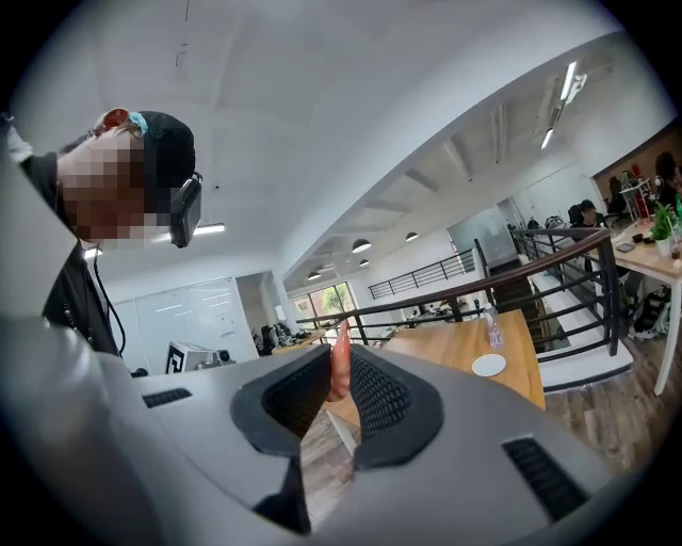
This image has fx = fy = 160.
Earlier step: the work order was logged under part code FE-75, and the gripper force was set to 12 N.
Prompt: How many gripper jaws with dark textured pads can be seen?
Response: There are two gripper jaws with dark textured pads.

Prompt: What's the range from the camera to point x=452, y=295?
Response: about 1.03 m

Prompt: how far away is point x=431, y=270 from the camera in this shot
Response: about 5.67 m

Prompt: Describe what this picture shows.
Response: A wide-angle view from a gripper shows a bright office with railings, wooden-topped tables and a person in a cap leaning in on the left.

Prompt: Do you think the wooden table at x=449, y=357 or point x=240, y=166 is closer to the camera?
Response: the wooden table at x=449, y=357

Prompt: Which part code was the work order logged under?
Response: Part code FE-75.

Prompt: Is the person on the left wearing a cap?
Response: Yes, the person on the left is wearing a dark cap.

